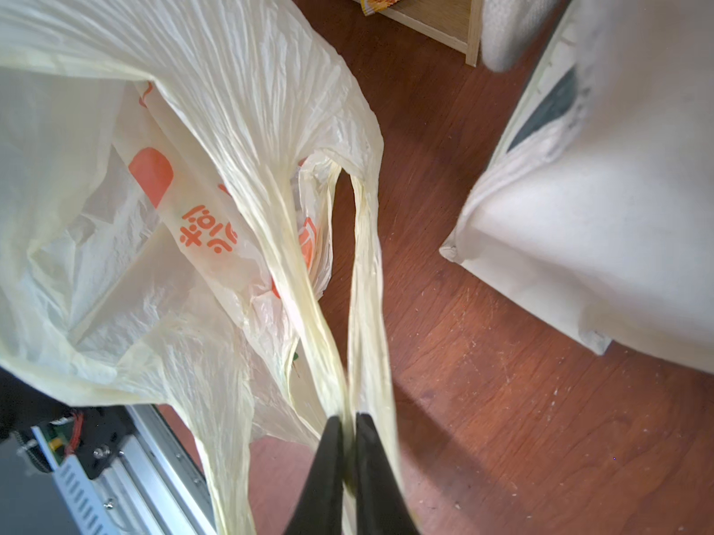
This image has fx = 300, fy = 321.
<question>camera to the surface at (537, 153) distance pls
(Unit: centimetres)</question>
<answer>7.6 centimetres</answer>
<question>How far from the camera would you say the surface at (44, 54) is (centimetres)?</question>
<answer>7.7 centimetres</answer>
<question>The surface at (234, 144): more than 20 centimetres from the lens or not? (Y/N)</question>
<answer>N</answer>
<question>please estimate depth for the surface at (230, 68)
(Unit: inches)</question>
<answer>4.0 inches</answer>
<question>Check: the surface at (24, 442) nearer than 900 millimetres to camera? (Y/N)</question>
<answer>Y</answer>
